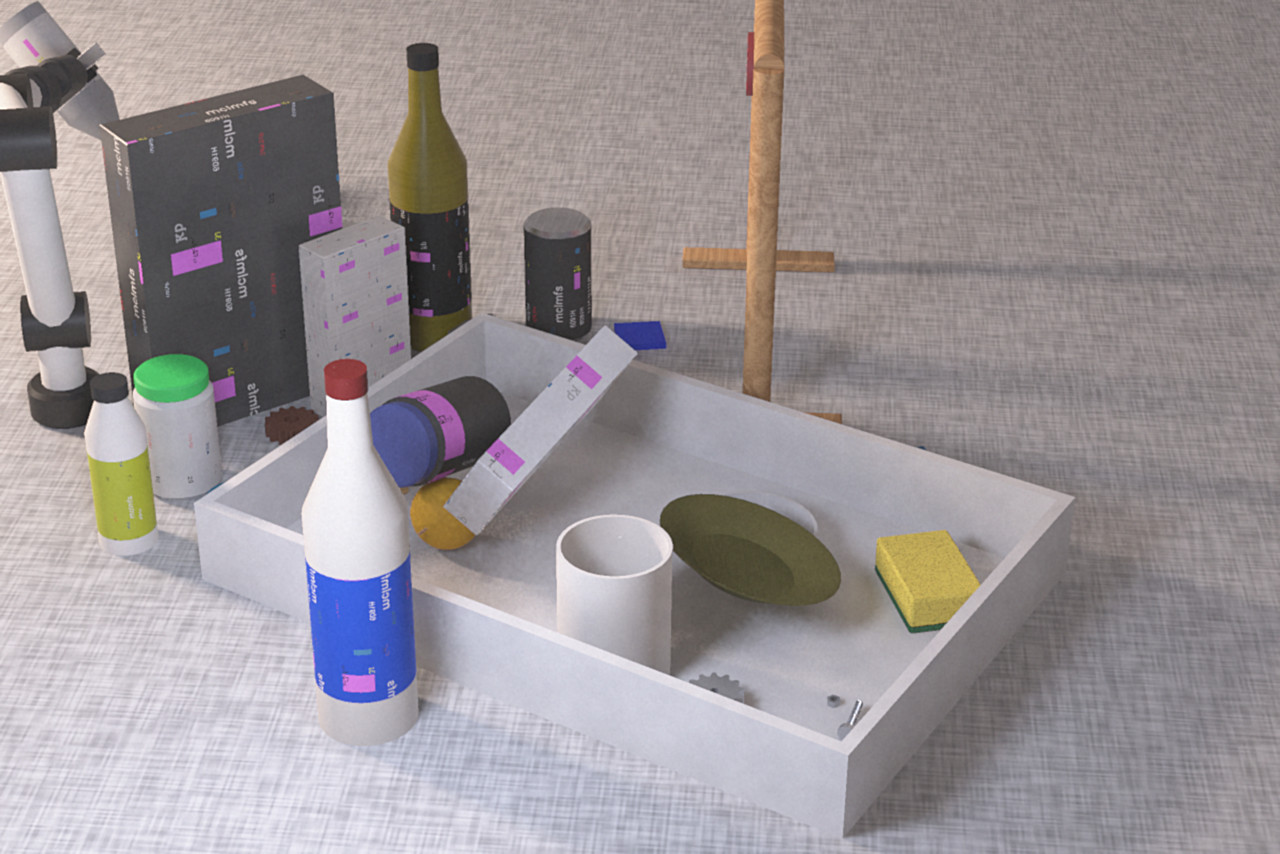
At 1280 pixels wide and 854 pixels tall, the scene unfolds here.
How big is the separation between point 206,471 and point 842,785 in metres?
0.687

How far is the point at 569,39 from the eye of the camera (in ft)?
9.718

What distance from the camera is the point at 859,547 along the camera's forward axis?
6.299 feet

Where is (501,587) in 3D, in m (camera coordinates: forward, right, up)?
(1.864, -0.114, -0.132)

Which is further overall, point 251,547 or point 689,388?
point 689,388

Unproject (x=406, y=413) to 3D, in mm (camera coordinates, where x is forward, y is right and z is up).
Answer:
(1839, -190, 11)

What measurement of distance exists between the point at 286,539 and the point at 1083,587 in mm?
656

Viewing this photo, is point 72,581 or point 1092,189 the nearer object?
point 72,581

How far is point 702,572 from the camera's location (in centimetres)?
175.9

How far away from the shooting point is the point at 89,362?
7.207 feet

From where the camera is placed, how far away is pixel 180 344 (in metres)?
2.028

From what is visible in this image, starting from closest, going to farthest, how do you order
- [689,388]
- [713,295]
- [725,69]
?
[689,388]
[713,295]
[725,69]

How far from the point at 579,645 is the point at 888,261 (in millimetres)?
860

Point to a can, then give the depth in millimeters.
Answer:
(558, 272), 2191 millimeters

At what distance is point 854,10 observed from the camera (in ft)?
10.055

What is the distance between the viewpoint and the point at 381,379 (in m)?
2.018

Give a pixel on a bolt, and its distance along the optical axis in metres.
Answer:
(851, 721), 1.697 metres

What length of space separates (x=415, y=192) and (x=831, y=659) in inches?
25.51

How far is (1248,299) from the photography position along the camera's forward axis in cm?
233.1
